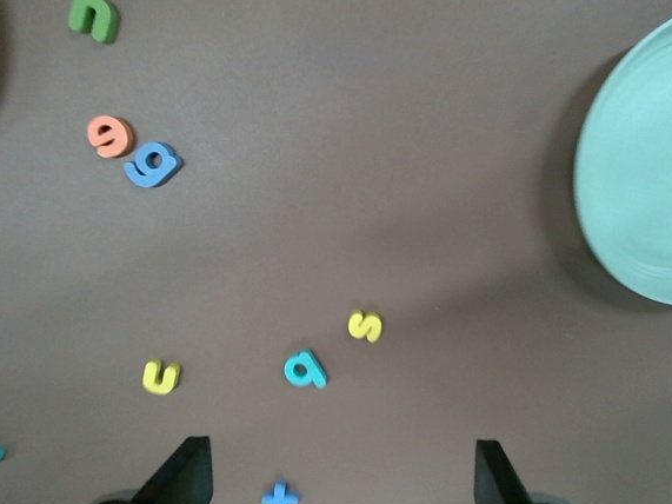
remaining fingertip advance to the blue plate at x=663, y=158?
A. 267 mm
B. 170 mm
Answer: B
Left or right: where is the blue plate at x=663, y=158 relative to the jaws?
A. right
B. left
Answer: A
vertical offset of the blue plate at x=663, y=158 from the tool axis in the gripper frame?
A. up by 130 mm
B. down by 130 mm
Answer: A
